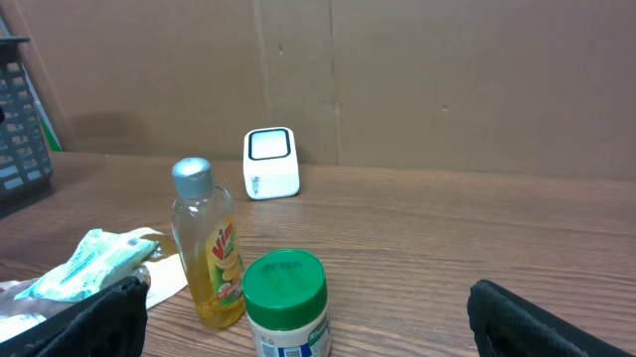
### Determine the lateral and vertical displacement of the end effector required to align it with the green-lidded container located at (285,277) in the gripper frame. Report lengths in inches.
0.9 in left; 4.1 in down

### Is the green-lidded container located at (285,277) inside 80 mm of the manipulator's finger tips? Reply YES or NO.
NO

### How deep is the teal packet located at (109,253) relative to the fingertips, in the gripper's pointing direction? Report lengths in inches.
8.3 in

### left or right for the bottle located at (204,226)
left

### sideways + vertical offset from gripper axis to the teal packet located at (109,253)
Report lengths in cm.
22.6 cm left; 15.1 cm down

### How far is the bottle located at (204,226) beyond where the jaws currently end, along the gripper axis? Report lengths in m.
0.157 m

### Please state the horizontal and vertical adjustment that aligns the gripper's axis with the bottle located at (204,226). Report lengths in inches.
3.7 in left; 3.2 in down

